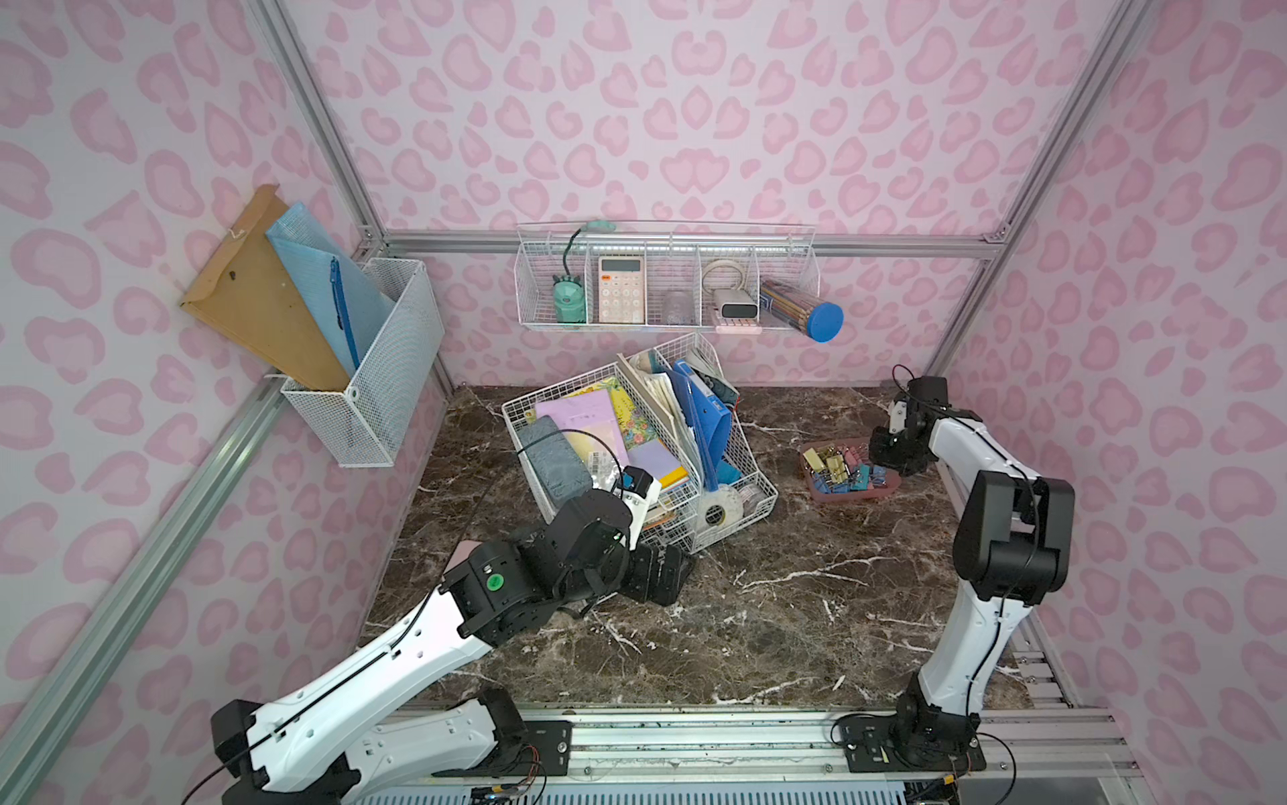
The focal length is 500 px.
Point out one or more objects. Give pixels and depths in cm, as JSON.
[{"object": "blue file folder", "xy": [708, 418], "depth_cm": 89.5}, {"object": "small pink grey device", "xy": [735, 310], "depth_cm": 90.8}, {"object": "large white tape roll", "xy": [731, 503], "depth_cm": 94.9}, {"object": "blue pen", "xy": [344, 319], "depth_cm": 68.9}, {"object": "tape roll on shelf", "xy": [716, 263], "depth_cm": 97.2}, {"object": "floral colourful book", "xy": [633, 426], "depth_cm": 88.1}]
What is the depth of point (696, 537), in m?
0.89
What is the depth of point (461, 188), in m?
0.91
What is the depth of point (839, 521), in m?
0.99
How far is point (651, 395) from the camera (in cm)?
81.9
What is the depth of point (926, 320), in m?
1.13
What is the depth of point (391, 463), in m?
0.81
